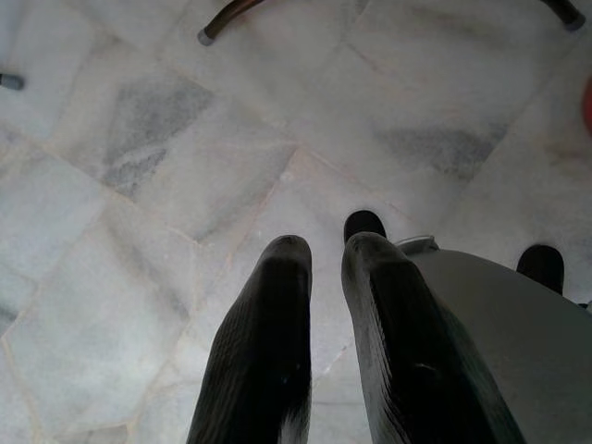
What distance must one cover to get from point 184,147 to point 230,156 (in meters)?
0.090

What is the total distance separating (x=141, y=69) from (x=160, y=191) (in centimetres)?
23.5

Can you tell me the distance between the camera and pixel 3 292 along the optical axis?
2.405 feet

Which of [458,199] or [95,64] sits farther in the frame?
[95,64]

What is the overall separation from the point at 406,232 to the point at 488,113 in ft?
0.814

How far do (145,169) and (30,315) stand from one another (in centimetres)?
36.8

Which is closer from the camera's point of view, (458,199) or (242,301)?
(242,301)

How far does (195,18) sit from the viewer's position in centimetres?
69.3

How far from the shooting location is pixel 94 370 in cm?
71.6

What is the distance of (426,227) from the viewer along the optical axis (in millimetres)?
648

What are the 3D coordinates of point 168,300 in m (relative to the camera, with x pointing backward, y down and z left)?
(-0.696, 0.143, 0.243)

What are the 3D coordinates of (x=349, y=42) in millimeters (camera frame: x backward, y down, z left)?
(-663, -321, -87)

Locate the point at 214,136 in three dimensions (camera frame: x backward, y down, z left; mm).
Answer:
(-686, -159, 157)

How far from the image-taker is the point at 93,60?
0.717m

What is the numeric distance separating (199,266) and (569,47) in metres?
0.745

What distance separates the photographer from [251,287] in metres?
0.075

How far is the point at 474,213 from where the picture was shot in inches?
25.24

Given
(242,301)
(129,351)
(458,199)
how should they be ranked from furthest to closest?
1. (129,351)
2. (458,199)
3. (242,301)

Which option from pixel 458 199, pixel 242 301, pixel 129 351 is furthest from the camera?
pixel 129 351

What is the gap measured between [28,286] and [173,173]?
367mm

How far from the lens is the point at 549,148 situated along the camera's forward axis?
632 millimetres

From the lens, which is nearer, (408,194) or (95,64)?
(408,194)

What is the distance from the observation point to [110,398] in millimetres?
714
